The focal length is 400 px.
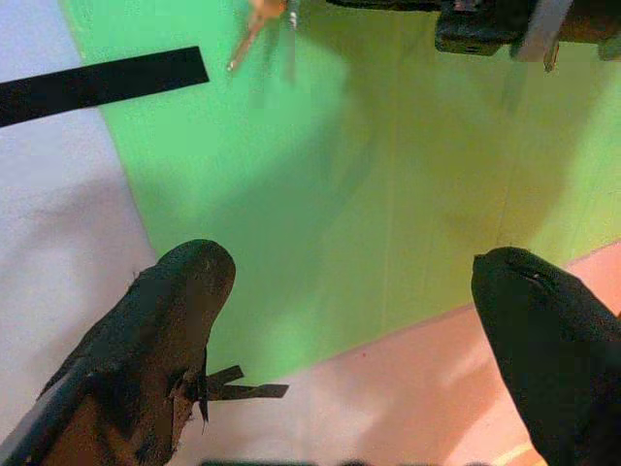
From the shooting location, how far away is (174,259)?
86 millimetres

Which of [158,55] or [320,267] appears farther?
[320,267]

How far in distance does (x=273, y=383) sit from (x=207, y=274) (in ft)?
0.894

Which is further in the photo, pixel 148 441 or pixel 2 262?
pixel 2 262

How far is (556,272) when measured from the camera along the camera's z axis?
0.079 metres

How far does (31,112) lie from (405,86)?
0.194m

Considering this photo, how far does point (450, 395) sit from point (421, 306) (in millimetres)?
192

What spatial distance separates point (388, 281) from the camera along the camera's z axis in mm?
324

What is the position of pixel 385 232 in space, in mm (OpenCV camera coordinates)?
(53, 0, 295)

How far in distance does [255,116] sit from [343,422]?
336 mm

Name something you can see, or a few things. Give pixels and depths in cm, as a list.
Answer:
- keys (262, 20): 19.0 cm

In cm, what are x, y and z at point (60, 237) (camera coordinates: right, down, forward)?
(-13.1, 0.3, 20.4)

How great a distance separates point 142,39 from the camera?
0.176 meters

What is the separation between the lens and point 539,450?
73mm

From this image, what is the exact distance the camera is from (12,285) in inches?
8.10

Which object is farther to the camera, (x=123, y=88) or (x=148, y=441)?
(x=123, y=88)

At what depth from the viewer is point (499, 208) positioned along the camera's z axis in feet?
1.101

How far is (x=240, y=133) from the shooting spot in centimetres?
21.4
